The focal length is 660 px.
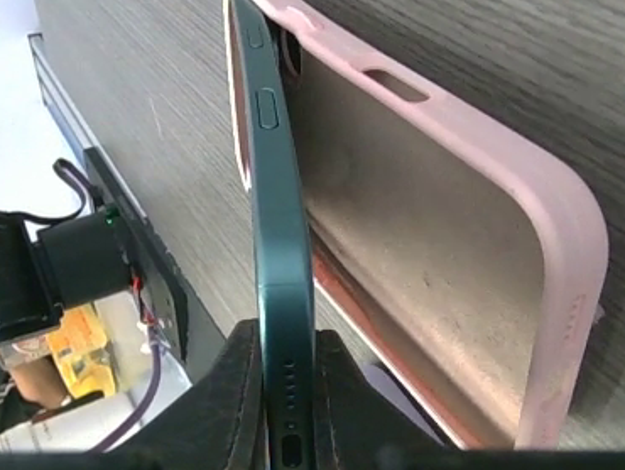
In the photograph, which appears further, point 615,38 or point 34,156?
point 34,156

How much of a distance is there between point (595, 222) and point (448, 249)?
0.040 metres

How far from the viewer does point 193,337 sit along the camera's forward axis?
432 millimetres

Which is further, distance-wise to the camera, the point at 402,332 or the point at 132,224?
the point at 132,224

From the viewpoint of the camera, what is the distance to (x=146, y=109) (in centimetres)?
36.9

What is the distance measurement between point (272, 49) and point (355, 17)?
0.027 metres

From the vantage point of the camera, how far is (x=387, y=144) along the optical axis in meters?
0.148

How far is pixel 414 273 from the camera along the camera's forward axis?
0.158 meters

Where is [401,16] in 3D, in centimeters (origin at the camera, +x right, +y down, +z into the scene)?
(2.0, -4.9, 15.2)

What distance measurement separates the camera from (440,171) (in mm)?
134

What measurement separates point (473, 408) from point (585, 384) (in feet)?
0.090

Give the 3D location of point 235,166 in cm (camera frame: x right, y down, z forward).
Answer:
(-3.2, -2.8, 27.4)

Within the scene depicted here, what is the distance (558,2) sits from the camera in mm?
114

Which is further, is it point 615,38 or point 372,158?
point 372,158

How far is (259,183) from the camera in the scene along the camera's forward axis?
0.359ft

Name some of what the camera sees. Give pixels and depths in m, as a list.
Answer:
- phone [277,279]: 0.098 m
- open pink case [472,244]: 0.133 m

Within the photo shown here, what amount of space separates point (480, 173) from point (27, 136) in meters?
0.719

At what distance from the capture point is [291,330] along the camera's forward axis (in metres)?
0.099
